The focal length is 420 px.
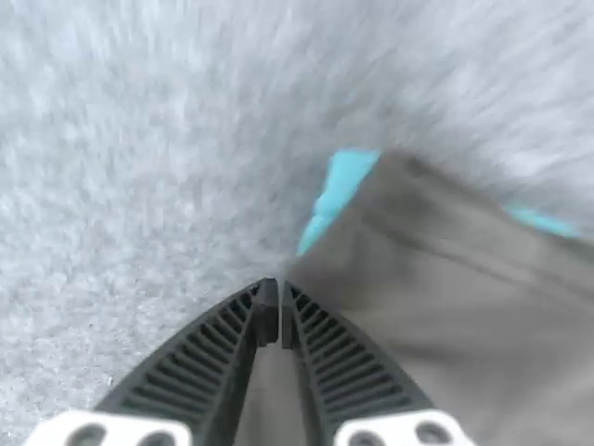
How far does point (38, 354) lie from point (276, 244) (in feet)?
0.328

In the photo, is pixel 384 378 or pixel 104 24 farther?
pixel 104 24

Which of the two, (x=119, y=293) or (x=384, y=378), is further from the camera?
(x=119, y=293)

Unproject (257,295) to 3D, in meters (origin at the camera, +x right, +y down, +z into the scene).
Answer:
(-0.015, 0.022, 0.125)

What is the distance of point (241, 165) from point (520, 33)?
0.447 ft

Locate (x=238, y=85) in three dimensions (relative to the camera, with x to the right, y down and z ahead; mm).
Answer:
(-27, -56, 168)

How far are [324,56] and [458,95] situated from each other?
6.1 centimetres

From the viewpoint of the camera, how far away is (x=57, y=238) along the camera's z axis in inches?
6.33

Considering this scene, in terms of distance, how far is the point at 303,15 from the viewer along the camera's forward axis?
17.1cm

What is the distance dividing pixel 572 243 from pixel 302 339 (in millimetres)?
129

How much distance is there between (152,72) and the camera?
0.163m

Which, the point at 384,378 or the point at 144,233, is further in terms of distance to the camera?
the point at 144,233

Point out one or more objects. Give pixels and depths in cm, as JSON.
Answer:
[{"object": "turquoise shirt", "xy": [340, 191], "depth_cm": 16.9}, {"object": "grey-brown shirt", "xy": [445, 269], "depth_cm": 16.8}]

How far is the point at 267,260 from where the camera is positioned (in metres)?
0.173

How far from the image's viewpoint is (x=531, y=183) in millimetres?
191

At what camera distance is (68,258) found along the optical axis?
16.2 cm

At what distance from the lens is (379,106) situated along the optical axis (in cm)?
17.8

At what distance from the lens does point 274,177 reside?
172 millimetres
